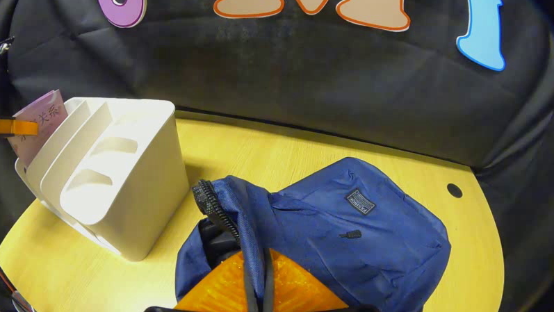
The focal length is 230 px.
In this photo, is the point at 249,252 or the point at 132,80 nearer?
the point at 249,252

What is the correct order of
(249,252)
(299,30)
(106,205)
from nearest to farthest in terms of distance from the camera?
(249,252) → (106,205) → (299,30)

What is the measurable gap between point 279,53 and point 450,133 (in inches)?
19.34

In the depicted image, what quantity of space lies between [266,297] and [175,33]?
0.51 meters

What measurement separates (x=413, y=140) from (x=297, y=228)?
421mm

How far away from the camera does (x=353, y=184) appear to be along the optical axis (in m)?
0.40

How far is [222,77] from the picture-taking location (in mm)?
461

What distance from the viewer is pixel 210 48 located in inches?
15.71

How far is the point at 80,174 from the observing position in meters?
0.22

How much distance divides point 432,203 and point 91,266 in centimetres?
73.3

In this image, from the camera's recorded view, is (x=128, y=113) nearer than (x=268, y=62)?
Yes

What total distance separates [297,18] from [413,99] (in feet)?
1.04

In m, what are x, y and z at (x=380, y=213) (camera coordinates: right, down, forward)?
(0.186, 0.114, 0.355)

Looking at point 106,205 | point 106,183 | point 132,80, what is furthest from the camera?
point 132,80

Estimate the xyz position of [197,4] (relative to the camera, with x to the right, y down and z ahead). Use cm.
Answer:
(-14.4, -33.0, 31.1)

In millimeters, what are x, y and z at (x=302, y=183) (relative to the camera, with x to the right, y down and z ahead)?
(47, 58, 410)

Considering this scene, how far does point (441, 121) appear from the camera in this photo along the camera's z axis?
1.469 ft

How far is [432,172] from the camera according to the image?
21.02 inches

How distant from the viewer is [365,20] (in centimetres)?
30.9

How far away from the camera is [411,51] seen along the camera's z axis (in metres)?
0.34

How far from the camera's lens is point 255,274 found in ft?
0.33

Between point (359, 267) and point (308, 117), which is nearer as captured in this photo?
point (359, 267)

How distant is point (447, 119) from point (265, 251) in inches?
22.27
